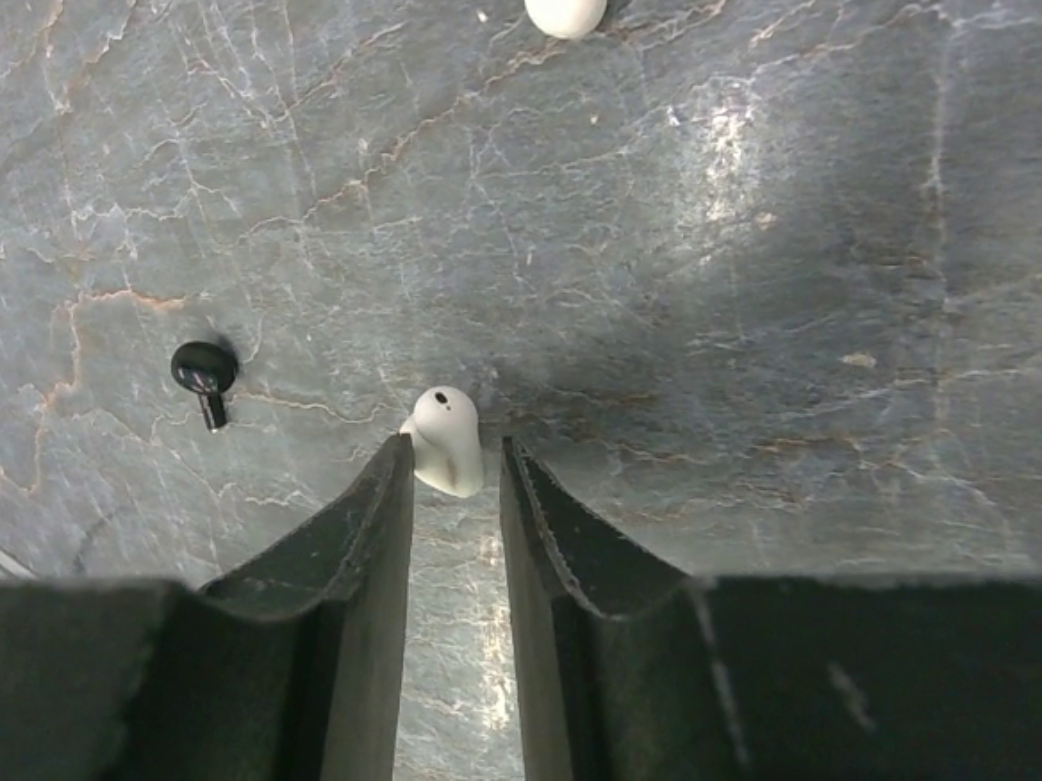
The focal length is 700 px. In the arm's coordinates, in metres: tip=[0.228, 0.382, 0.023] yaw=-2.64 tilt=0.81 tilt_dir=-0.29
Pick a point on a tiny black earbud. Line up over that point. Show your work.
Tiny black earbud: at (204, 366)
Going straight down, the gripper lands at: (463, 448)
Gap right in the image ≈ -0.093 m
Gap up in the image ≈ -0.001 m
Image right, in the arm's axes = (cos(yaw), sin(yaw)) = (cos(-2.64), sin(-2.64)) = (-0.877, -0.481)
Image up, in the arm's axes = (-sin(yaw), cos(yaw)) = (0.481, -0.877)
Move = gap right * image right + gap up * image up = -0.093 * (-0.877, -0.481) + (-0.001) * (0.481, -0.877) = (0.081, 0.046) m
Goal = tip + move = (0.228, 0.382) + (0.081, 0.046) = (0.309, 0.428) m
Length of the move = sqrt(0.081^2 + 0.046^2) = 0.093 m
Already lined up (within 0.02 m)? 0.093 >= 0.02, so no
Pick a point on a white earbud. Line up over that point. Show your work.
White earbud: at (441, 425)
Going straight down, the gripper lands at: (463, 448)
Gap right in the image ≈ -0.004 m
Gap up in the image ≈ 0.005 m
Image right, in the arm's axes = (cos(yaw), sin(yaw)) = (cos(-2.64), sin(-2.64)) = (-0.877, -0.481)
Image up, in the arm's axes = (-sin(yaw), cos(yaw)) = (0.481, -0.877)
Move = gap right * image right + gap up * image up = -0.004 * (-0.877, -0.481) + 0.005 * (0.481, -0.877) = (0.006, -0.002) m
Goal = tip + move = (0.228, 0.382) + (0.006, -0.002) = (0.234, 0.380) m
Length of the move = sqrt(0.006^2 + (-0.002)^2) = 0.006 m
Already lined up (within 0.02 m)? 0.006 < 0.02, so yes
